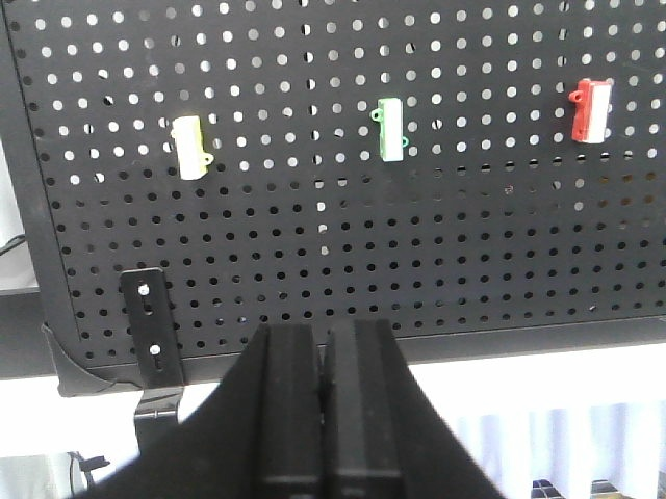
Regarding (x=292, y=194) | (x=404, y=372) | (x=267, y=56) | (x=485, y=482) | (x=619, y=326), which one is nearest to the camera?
(x=485, y=482)

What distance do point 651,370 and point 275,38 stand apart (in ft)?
1.14

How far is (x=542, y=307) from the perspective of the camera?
0.37 metres

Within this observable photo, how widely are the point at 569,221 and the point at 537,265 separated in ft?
0.12

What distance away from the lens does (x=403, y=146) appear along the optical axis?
0.33 metres

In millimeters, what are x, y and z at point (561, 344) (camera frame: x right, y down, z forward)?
(177, 87, 382)

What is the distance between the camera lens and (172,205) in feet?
1.13

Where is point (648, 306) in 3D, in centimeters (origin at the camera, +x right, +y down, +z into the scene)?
(23.7, 5.7, 37.5)

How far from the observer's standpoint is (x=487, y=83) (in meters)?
0.33

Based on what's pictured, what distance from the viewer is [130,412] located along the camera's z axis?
0.37 meters

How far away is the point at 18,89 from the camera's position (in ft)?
1.05

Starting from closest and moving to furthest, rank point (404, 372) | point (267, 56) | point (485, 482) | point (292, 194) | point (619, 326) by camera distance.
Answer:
point (485, 482) < point (404, 372) < point (267, 56) < point (292, 194) < point (619, 326)

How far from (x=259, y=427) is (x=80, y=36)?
30.9 centimetres

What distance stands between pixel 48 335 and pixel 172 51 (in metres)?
0.22

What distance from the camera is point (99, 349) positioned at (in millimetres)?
374

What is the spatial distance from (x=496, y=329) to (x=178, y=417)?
0.771 feet

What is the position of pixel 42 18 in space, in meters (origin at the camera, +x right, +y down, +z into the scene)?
(-0.168, -0.126, 0.310)

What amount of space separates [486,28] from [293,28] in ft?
0.39

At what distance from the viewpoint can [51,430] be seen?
1.204 feet

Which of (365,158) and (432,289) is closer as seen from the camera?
(365,158)

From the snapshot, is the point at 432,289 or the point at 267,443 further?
the point at 432,289

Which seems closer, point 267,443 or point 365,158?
point 267,443

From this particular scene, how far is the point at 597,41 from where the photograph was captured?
1.062 feet
